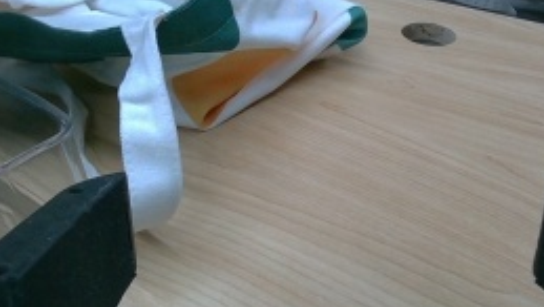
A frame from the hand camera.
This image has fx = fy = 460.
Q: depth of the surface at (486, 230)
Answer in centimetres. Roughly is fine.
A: 23 cm.
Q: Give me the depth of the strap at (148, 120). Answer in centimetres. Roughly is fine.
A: 20 cm.
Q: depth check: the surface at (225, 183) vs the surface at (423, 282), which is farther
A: The surface at (225, 183).
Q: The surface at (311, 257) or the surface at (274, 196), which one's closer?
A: The surface at (311, 257).
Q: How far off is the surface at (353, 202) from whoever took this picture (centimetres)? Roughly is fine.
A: 25 cm.
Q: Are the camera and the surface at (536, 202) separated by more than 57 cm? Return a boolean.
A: False
